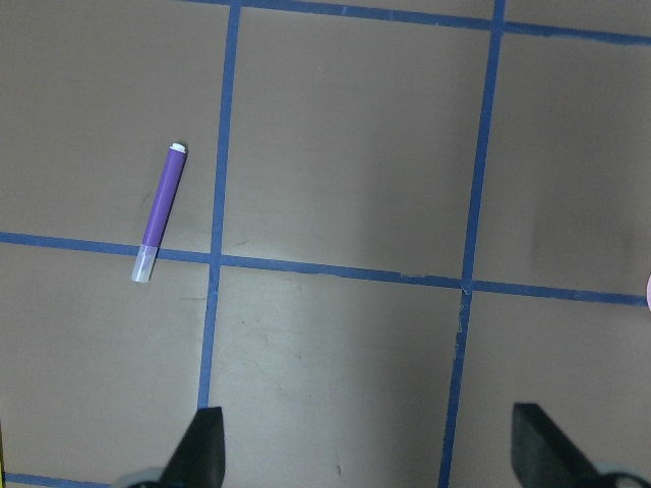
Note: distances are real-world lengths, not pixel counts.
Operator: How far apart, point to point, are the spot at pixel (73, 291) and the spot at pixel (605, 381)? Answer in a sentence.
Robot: The 3D distance between the spot at pixel (73, 291) and the spot at pixel (605, 381) comes to 516 millimetres.
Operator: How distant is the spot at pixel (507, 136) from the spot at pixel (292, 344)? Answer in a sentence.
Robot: The segment joining the spot at pixel (292, 344) and the spot at pixel (507, 136) has a length of 279 millimetres.
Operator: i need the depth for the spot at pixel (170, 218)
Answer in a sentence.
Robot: From where the picture was taken, the spot at pixel (170, 218) is about 444 millimetres away.
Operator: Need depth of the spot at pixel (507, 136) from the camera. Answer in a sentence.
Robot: From the viewpoint of this photo, the spot at pixel (507, 136) is 435 millimetres away.
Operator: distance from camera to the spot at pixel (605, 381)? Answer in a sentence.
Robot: The spot at pixel (605, 381) appears at a camera distance of 451 millimetres.
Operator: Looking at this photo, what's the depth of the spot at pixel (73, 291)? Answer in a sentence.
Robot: The image puts the spot at pixel (73, 291) at a depth of 449 millimetres.
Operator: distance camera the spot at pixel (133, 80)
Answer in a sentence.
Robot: The spot at pixel (133, 80) lies at roughly 435 millimetres from the camera.
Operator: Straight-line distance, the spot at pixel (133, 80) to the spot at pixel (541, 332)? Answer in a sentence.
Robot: The segment joining the spot at pixel (133, 80) and the spot at pixel (541, 332) has a length of 449 millimetres.
